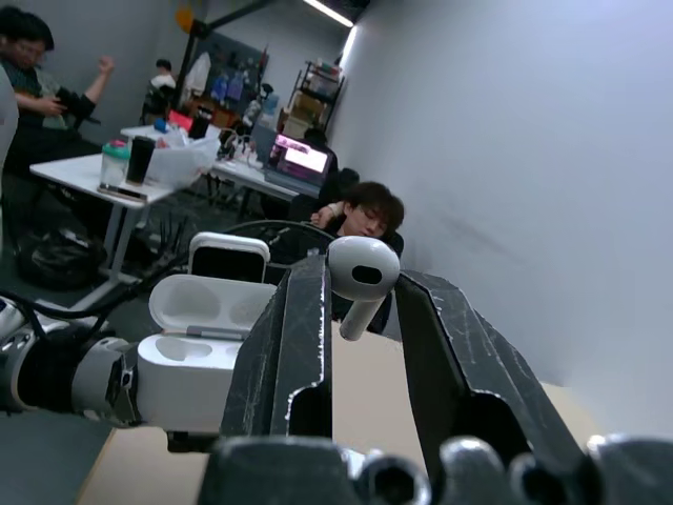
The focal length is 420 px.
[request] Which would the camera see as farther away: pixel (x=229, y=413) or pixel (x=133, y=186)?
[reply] pixel (x=133, y=186)
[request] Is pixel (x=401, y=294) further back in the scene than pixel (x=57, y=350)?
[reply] no
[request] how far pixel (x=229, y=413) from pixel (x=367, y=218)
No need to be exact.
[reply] 149 cm
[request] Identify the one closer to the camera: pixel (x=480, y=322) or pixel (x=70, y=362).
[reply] pixel (x=480, y=322)
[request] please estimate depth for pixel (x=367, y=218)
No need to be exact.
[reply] 154 cm
